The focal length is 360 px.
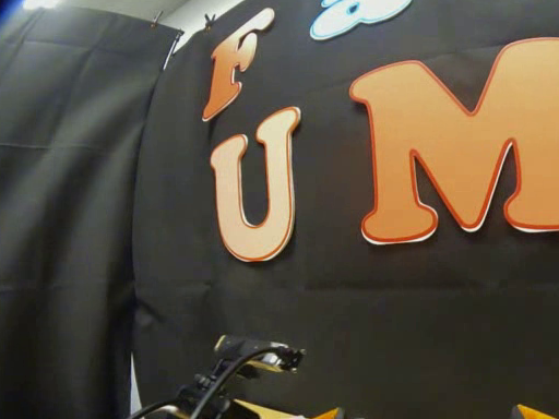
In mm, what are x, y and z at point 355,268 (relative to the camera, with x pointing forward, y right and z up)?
(526, 117, -104)

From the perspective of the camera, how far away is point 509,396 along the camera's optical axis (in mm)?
335

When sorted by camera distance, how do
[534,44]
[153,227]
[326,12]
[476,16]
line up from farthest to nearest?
[153,227]
[326,12]
[476,16]
[534,44]

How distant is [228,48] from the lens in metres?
0.96

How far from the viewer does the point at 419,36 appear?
1.618ft

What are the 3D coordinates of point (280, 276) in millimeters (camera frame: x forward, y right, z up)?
(650, -2, -139)

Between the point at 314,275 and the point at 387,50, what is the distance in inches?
17.99

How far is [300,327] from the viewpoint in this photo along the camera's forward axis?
61.1cm

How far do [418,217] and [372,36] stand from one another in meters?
0.40

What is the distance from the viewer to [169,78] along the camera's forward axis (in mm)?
1118

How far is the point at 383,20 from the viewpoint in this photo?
558mm

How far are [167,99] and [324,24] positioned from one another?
604 millimetres

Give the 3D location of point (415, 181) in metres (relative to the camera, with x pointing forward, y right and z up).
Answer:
(0.457, 0.184, 0.046)

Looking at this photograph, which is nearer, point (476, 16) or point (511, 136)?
point (511, 136)

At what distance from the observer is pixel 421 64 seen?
0.47 meters

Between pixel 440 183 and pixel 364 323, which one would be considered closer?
pixel 440 183

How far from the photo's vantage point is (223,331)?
0.80 meters

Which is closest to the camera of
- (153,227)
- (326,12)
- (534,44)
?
(534,44)

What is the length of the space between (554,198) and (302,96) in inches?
19.43

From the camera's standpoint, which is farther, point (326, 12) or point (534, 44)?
point (326, 12)

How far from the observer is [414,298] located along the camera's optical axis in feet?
1.48

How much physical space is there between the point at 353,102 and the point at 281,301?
1.393 feet

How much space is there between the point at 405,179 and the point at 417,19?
346 mm
